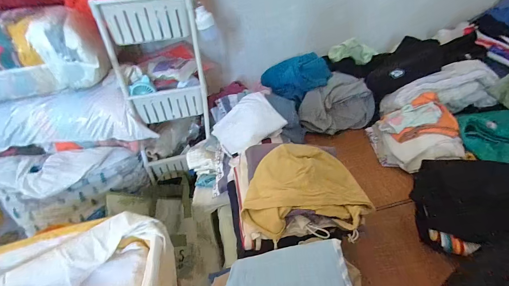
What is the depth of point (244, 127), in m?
0.864
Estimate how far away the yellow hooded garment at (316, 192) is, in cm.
58.0
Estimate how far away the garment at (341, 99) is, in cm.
103.7
